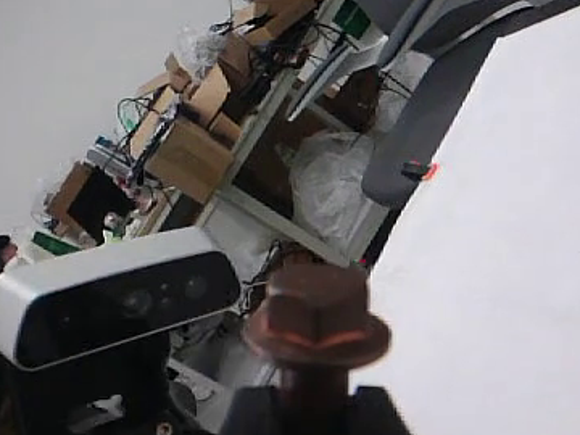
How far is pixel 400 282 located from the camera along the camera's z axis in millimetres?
694

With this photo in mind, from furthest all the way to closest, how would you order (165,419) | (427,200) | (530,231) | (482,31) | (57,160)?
(57,160) → (482,31) → (427,200) → (530,231) → (165,419)

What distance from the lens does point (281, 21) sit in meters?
2.16

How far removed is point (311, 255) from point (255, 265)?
275mm

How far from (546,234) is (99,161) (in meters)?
2.70

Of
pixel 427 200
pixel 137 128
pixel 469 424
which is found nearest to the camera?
pixel 469 424

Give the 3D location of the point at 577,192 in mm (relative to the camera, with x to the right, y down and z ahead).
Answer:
(196, -17, 534)

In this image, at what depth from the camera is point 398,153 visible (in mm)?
1705

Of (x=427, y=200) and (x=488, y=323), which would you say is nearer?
(x=488, y=323)

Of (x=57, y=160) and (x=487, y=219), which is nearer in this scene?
(x=487, y=219)

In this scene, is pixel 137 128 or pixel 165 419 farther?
pixel 137 128

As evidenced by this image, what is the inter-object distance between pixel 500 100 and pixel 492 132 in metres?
0.04

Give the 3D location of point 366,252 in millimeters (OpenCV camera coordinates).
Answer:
(234, 106, 2404)

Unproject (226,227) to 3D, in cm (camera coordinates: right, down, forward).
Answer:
(-21.2, 3.5, 263.4)

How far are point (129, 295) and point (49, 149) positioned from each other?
3.47 m

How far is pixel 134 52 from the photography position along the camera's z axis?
3558 millimetres

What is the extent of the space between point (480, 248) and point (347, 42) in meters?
1.48

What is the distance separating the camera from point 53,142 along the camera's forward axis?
350.3 centimetres

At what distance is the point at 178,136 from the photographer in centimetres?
209.3

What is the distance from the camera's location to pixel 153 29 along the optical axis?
3.56 metres

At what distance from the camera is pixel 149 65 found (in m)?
3.59

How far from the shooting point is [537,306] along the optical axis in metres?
0.50

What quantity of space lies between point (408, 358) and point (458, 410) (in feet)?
0.32
